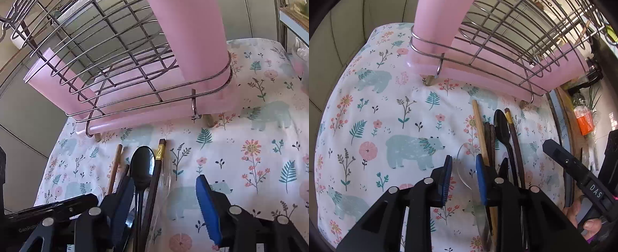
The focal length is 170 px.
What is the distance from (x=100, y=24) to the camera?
845 mm

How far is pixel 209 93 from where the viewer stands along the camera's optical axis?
0.170 metres

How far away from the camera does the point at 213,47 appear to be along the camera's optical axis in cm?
13.0

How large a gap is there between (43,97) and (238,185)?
1.027 meters

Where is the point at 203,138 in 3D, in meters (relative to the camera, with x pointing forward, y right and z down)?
(0.188, 0.058, 0.014)

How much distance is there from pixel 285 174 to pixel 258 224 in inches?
3.61

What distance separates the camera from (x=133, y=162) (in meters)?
0.199

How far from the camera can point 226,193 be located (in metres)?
0.137

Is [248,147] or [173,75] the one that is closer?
[248,147]

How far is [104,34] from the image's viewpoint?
2.985 ft

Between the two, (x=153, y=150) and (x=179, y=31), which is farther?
(x=153, y=150)

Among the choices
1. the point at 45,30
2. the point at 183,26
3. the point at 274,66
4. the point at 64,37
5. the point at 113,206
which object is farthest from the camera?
the point at 64,37

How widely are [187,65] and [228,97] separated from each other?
0.190 ft

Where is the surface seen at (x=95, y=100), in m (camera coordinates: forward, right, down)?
(0.277, -0.103, -0.046)

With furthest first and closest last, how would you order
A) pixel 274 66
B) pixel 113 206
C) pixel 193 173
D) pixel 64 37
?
pixel 64 37
pixel 274 66
pixel 193 173
pixel 113 206

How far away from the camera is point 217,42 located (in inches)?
4.96

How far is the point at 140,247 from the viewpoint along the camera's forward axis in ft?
0.427

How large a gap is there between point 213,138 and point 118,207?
0.136 m

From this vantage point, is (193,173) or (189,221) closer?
(189,221)

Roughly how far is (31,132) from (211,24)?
0.926 meters

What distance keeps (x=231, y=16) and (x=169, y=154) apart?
0.912 metres

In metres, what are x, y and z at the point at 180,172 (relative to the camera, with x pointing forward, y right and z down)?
(0.176, 0.028, 0.051)

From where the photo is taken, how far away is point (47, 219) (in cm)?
6.4
